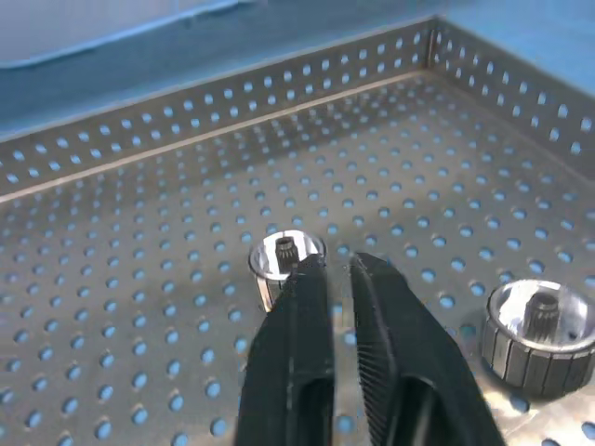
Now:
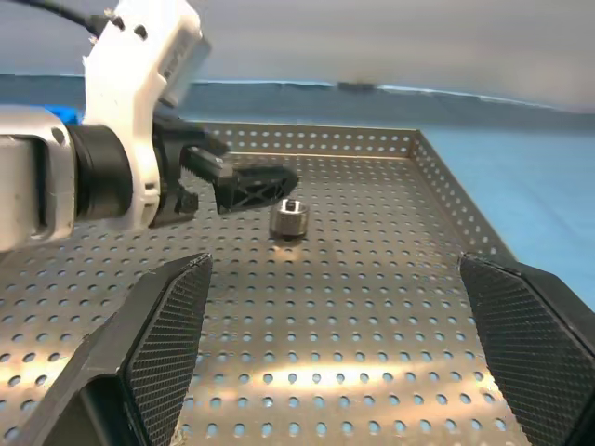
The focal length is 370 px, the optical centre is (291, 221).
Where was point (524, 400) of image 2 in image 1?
on the gripper
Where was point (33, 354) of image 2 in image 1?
out of view
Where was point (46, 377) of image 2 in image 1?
out of view
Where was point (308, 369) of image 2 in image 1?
out of view
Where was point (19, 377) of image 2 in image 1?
out of view
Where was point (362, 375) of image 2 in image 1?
out of view
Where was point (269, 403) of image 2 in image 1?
out of view
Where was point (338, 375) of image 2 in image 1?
out of view
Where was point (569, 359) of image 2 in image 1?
on the gripper
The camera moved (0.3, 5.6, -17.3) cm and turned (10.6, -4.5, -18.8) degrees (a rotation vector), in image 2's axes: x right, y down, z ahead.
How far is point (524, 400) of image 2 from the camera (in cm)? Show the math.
Match in image 1: it moves with the camera, so can't triangulate
Depth by eye ≈ 7.5 cm
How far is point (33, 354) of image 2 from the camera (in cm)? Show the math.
Match in image 1: out of view, so can't triangulate
Depth by eye ≈ 24.4 cm
